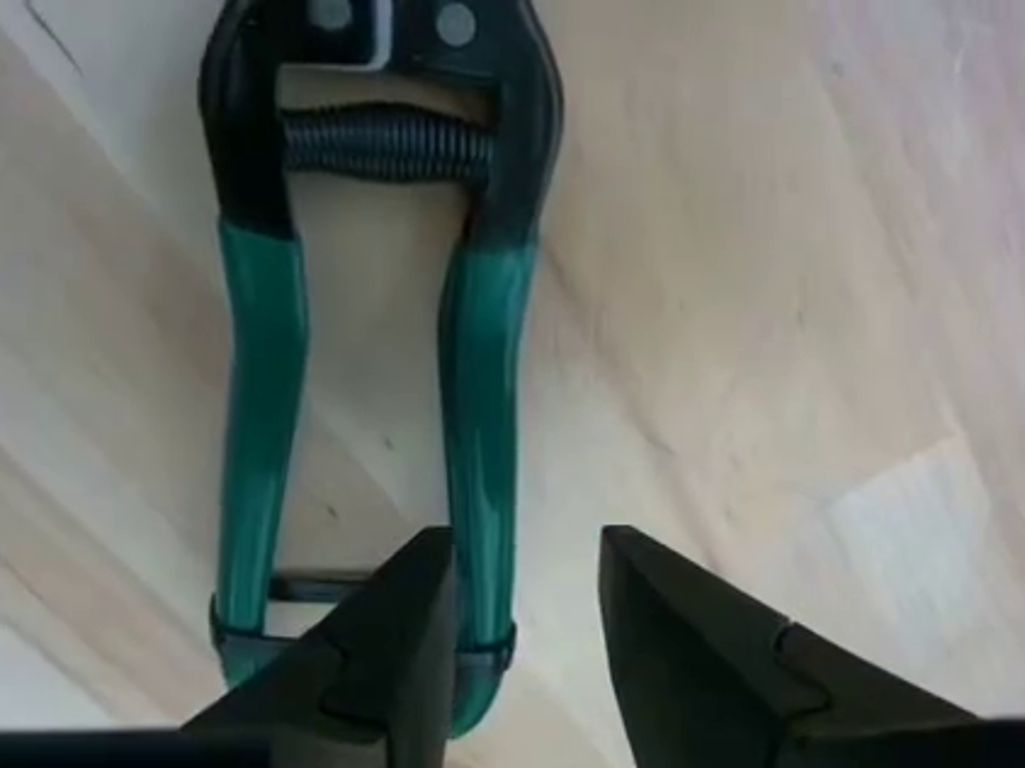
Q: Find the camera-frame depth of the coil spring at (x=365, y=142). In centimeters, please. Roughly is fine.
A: 11
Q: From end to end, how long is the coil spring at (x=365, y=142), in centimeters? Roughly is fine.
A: 3
